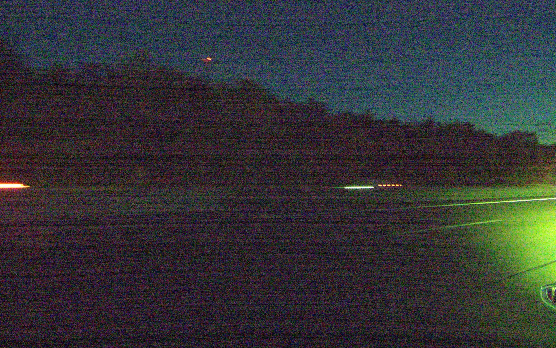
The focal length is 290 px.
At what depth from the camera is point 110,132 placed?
26.8 m

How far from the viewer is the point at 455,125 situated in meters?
63.6

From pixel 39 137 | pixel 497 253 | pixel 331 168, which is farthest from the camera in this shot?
pixel 331 168

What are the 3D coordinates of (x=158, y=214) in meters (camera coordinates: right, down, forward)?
(-4.10, 1.24, 9.65)

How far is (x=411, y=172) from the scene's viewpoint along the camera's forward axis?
5069 cm

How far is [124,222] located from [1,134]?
25206mm

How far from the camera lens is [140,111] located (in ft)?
103

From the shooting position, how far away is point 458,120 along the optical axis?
64.5 m

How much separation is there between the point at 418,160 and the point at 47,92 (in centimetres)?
5292

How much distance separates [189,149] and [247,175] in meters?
7.42

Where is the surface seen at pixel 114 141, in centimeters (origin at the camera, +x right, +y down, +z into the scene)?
(-1621, -320, 2785)

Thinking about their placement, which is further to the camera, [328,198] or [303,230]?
[328,198]

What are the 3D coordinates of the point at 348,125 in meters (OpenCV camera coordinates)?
(11.27, -8.07, 47.08)

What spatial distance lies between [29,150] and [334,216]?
2811cm

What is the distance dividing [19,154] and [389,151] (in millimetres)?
47782

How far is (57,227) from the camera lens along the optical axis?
7.26 metres

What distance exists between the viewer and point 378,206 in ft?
44.4

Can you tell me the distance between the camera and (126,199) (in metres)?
9.35

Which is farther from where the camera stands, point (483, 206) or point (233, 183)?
point (233, 183)

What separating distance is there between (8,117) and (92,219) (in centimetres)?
2196

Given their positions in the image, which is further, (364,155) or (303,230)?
(364,155)

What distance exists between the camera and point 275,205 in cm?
1212

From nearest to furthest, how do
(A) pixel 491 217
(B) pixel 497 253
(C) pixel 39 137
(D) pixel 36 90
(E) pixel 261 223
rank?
(B) pixel 497 253
(E) pixel 261 223
(A) pixel 491 217
(C) pixel 39 137
(D) pixel 36 90
